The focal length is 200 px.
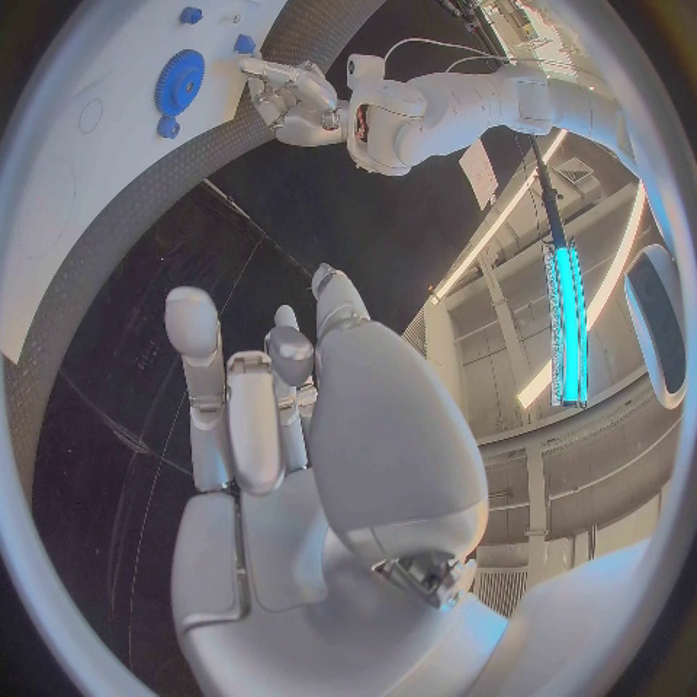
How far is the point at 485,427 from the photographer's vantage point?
208.0 centimetres

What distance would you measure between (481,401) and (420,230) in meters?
2.284

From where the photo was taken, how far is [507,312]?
6.149ft

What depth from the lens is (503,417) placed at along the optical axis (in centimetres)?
193.5

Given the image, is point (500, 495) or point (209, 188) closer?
point (209, 188)

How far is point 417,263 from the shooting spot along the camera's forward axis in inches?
41.88

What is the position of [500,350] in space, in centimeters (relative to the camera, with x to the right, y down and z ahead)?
(227.3, 3.4, 229.1)

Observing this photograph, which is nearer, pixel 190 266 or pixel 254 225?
pixel 190 266

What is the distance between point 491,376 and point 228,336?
9.937 feet

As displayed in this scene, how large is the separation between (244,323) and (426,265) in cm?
101.2

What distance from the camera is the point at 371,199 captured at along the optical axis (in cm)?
84.7

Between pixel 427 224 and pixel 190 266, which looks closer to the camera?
pixel 190 266

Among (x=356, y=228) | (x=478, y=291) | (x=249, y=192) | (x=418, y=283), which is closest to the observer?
(x=249, y=192)

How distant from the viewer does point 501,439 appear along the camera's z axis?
144.7 centimetres

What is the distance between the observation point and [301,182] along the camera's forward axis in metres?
0.754

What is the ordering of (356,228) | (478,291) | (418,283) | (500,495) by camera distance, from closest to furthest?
(356,228), (418,283), (500,495), (478,291)

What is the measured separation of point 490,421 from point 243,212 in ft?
9.841

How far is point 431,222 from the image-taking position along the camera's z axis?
945 mm

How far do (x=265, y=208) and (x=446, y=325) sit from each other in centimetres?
267.0

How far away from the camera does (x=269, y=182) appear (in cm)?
72.2

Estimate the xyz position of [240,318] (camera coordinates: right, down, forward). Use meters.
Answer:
(-0.406, -0.092, 0.713)

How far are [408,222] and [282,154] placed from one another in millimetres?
683

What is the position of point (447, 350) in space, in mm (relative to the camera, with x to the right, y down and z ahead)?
(1444, 33, 2464)
